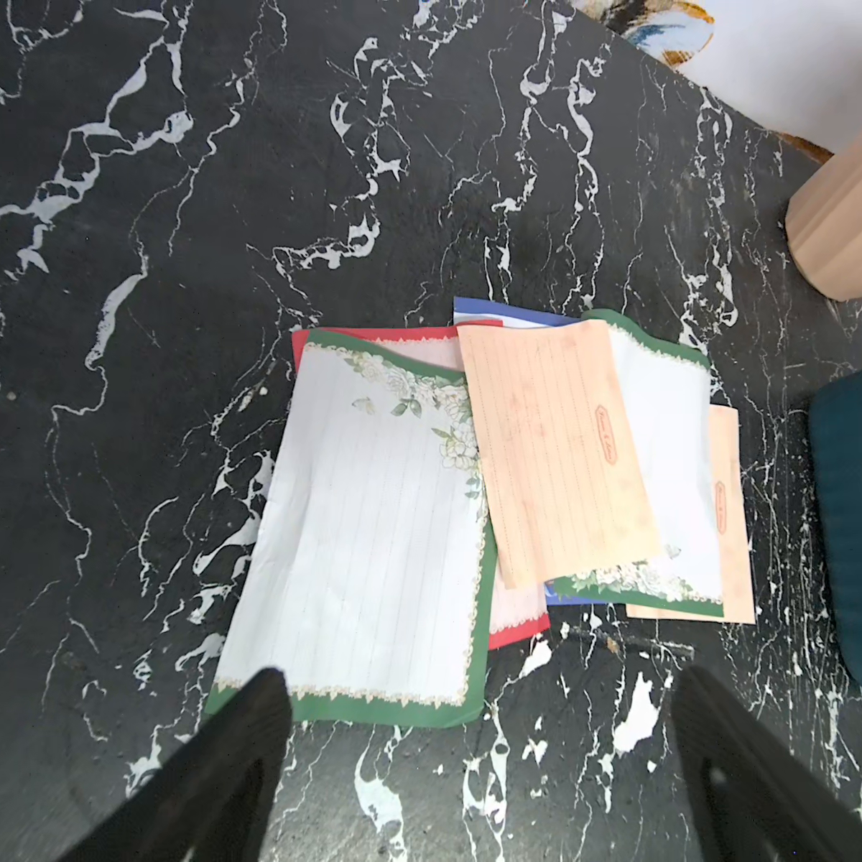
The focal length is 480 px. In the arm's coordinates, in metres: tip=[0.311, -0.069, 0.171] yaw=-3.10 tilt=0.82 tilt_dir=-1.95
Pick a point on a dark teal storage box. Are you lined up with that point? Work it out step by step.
Dark teal storage box: pixel (854, 524)
Going straight down, the gripper lands at: (361, 618)
Gap right in the image ≈ 0.325 m
Gap up in the image ≈ 0.045 m
Image right, in the arm's axes = (cos(yaw), sin(yaw)) = (cos(-3.10), sin(-3.10)) = (-0.999, -0.042)
Image up, in the arm's axes = (-sin(yaw), cos(yaw)) = (0.042, -0.999)
Move = gap right * image right + gap up * image up = 0.325 * (-0.999, -0.042) + 0.045 * (0.042, -0.999) = (-0.323, -0.059) m
Target = tip + move = (0.311, -0.069) + (-0.323, -0.059) = (-0.012, -0.128) m
Length of the move = sqrt((-0.323)^2 + (-0.059)^2) = 0.328 m
Lined up (within 0.02 m)? 0.328 >= 0.02, so no
